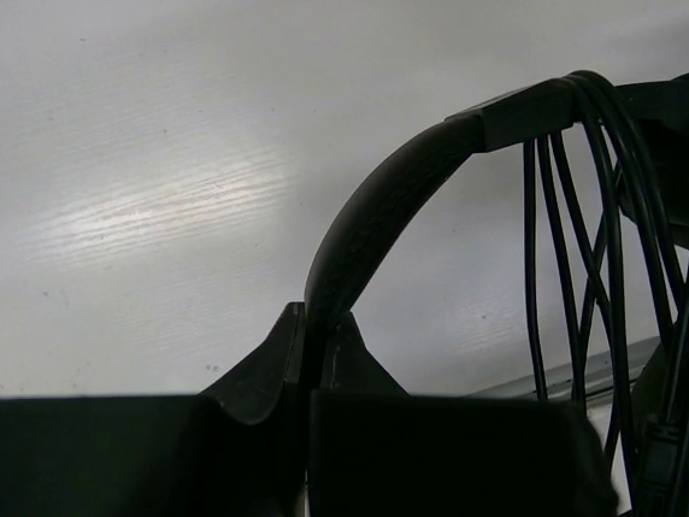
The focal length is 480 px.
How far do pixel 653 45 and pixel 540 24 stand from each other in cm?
9.5

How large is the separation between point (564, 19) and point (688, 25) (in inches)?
4.05

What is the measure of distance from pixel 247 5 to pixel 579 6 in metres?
0.249

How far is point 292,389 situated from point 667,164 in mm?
116

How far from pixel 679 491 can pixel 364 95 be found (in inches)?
11.65

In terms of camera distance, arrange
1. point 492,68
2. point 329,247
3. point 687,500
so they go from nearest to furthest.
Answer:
1. point 329,247
2. point 687,500
3. point 492,68

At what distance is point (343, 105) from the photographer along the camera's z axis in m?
0.349

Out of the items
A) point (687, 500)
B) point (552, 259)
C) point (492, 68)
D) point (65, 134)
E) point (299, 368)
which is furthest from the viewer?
point (552, 259)

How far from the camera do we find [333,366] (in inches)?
3.69

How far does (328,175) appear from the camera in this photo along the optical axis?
355mm

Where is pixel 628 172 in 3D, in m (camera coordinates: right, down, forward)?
(0.067, -0.020, 0.112)

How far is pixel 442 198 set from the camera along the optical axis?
367 mm

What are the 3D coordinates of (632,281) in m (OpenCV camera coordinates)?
(0.242, 0.019, 0.395)

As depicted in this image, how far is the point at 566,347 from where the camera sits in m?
0.397

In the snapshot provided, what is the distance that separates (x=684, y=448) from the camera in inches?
5.26

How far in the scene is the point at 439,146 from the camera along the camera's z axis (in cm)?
11.0

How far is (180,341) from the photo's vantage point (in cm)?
35.9

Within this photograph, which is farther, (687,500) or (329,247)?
(687,500)

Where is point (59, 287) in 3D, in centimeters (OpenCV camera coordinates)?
(-20.9, 2.1, 34.3)

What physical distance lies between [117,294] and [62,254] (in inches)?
1.89

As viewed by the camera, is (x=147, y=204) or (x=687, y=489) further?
(x=147, y=204)

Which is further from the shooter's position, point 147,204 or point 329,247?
point 147,204

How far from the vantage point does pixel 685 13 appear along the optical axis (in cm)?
36.9
